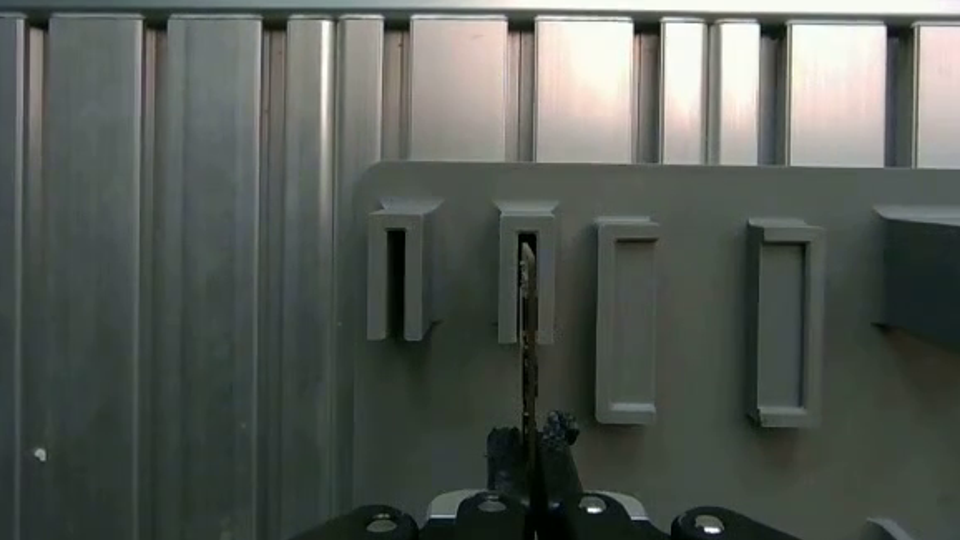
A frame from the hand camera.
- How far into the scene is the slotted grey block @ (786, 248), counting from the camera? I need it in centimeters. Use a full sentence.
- From the viewpoint of this photo, the slotted grey block @ (786, 248) is 19.0 centimeters away.
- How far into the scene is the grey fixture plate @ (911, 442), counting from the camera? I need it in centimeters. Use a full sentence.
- From the viewpoint of this photo, the grey fixture plate @ (911, 442) is 19.9 centimeters away.
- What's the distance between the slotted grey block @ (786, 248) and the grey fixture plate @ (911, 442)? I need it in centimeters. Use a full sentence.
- Taking depth into account, the slotted grey block @ (786, 248) and the grey fixture plate @ (911, 442) are 7.4 centimeters apart.
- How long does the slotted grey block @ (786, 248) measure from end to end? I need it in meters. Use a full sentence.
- In the real world, the longest dimension of the slotted grey block @ (786, 248) is about 0.059 meters.
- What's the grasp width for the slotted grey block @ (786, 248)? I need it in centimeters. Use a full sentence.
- Width-wise, the slotted grey block @ (786, 248) comes in at 2.0 centimeters.
